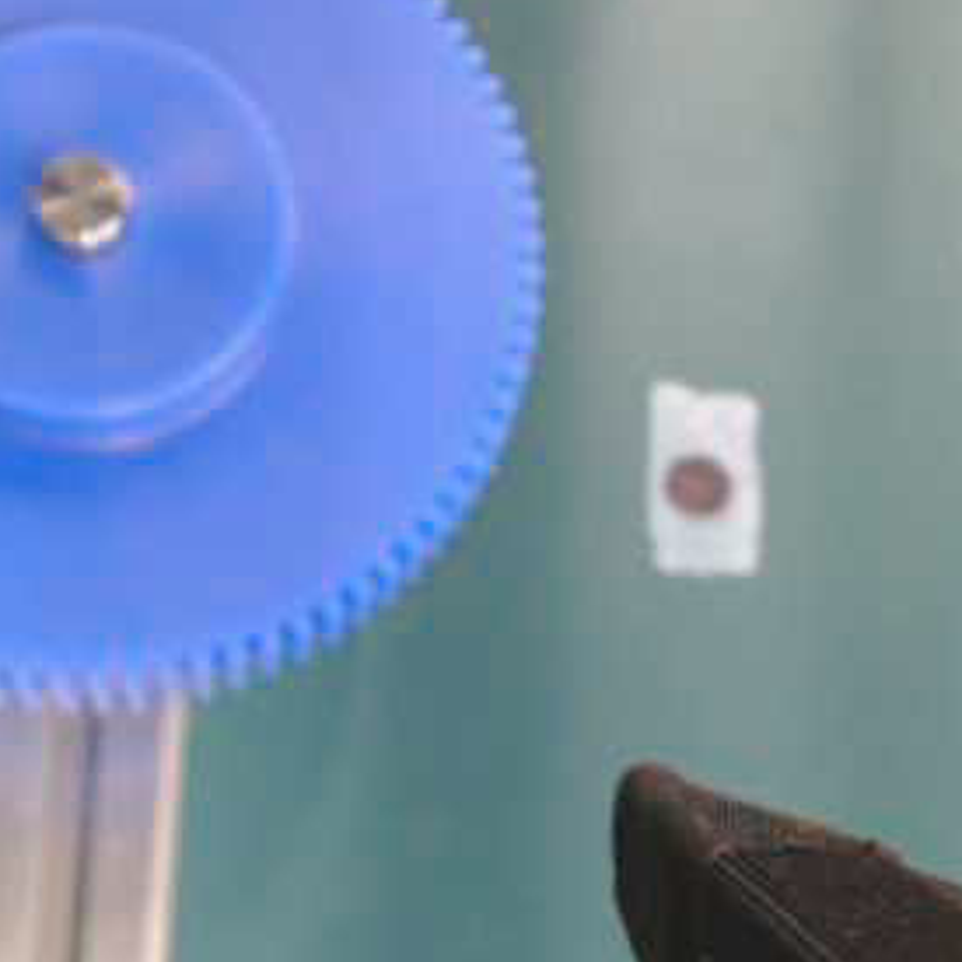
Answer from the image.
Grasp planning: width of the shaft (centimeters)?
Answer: That'd be about 1.2 centimetres.
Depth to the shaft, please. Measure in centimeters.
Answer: It's 28.7 centimetres away.
